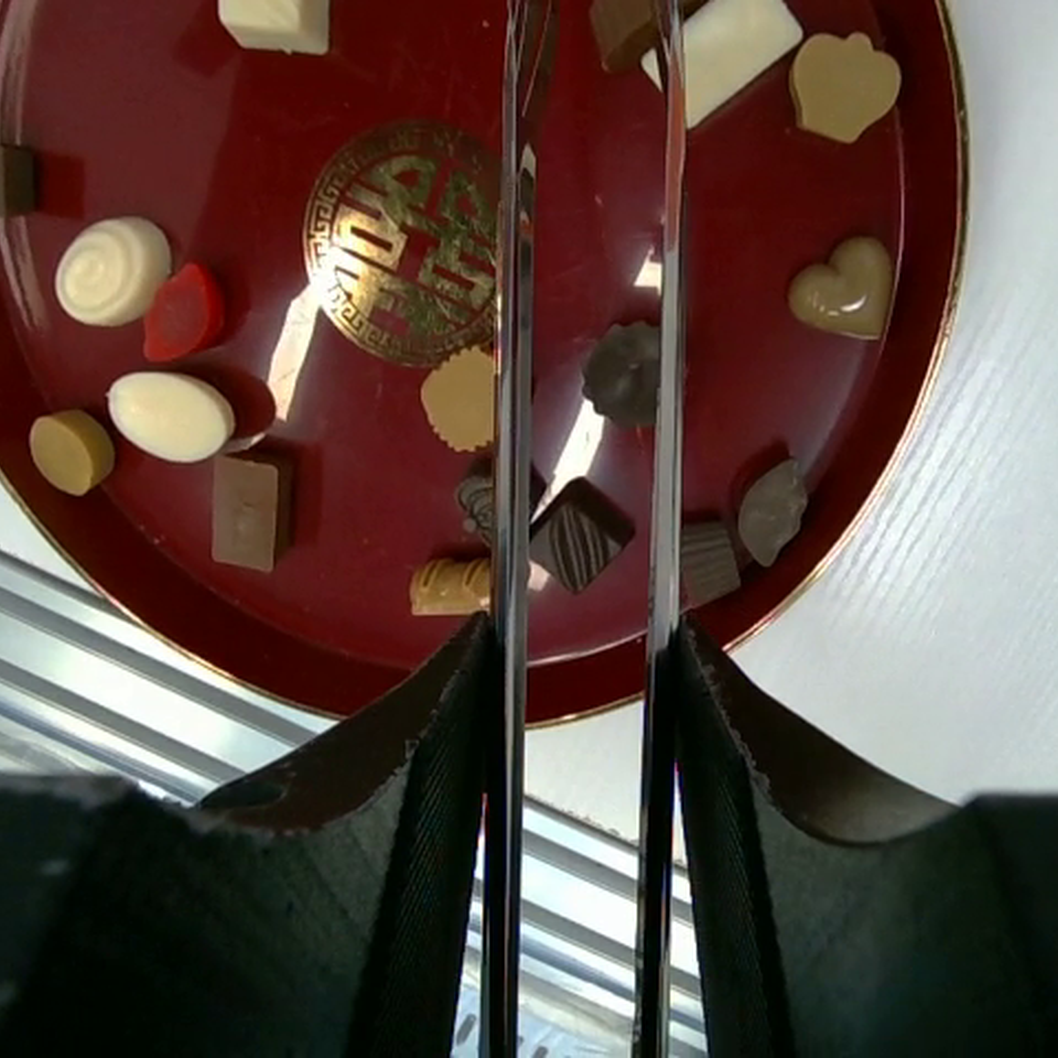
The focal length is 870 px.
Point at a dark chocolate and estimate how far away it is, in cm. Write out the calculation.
Pixel: (622, 371)
Opposite edges: (621, 325), (621, 426)
Apparent size = 426 - 325 = 101 px
Actual size ≈ 2.8 cm
Distance from the camera = focal length · actual size / apparent size = 870 · 2.8 / 101 = 24.1 cm
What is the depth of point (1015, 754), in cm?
28.7
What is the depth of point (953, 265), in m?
0.218
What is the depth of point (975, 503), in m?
0.263
